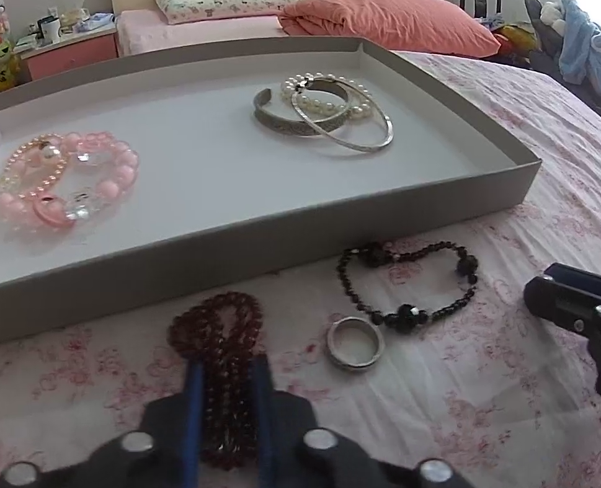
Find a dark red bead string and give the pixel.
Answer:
[223, 343]

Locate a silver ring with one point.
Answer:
[355,350]

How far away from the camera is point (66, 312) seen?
0.12m

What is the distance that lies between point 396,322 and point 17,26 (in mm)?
2237

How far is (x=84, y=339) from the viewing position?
12.3 cm

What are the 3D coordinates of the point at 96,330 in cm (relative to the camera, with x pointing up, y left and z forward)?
(-3.2, 7.6, 12.6)

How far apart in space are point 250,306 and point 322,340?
0.03 meters

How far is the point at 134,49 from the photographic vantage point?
1220 mm

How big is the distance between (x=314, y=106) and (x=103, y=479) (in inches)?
9.70

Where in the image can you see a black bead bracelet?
(409, 283)

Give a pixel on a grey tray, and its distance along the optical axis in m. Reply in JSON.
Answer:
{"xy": [204, 249], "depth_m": 0.126}

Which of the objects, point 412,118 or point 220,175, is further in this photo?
point 412,118

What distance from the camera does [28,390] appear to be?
10.5cm

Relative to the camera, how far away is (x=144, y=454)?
0.214 feet

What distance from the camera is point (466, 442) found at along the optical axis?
11.5 centimetres

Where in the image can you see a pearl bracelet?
(357,110)

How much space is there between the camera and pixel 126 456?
0.207 feet

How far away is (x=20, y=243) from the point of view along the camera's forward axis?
149mm

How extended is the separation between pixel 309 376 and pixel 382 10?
1245 millimetres

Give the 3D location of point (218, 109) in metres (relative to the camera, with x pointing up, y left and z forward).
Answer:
(0.094, 0.053, 0.248)

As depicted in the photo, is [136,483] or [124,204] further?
[124,204]
